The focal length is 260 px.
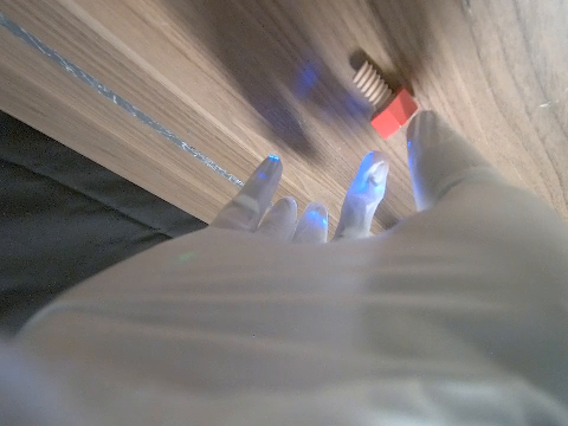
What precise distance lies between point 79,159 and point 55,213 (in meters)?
0.084

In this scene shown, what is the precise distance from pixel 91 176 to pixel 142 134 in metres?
0.220

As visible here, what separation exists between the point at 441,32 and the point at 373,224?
19.8 cm

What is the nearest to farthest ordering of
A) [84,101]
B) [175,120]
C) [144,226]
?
[175,120] → [84,101] → [144,226]

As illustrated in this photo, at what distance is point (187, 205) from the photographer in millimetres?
499

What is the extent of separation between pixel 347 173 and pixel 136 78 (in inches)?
7.10

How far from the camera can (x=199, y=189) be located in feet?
1.317

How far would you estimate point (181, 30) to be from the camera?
16.6cm

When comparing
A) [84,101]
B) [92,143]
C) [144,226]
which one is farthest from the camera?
[144,226]

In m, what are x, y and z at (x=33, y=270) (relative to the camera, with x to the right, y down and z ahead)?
(-0.352, 0.077, 0.424)

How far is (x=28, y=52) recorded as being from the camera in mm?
256

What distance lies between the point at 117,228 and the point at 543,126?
1.808 ft

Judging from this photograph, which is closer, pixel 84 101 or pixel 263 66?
pixel 263 66

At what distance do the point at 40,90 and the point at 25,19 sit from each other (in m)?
0.115

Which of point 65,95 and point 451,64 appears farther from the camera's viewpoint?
point 65,95

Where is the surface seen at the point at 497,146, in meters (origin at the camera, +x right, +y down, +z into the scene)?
(0.125, -0.036, 0.140)

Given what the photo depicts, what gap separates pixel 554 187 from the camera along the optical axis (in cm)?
14.6

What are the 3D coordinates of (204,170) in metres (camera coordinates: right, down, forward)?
(-0.094, -0.047, 0.337)

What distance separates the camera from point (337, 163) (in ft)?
0.709

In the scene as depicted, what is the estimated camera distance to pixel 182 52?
0.182 m

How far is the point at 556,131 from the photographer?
0.119m

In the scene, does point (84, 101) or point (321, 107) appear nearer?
point (321, 107)

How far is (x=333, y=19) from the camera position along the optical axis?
122mm
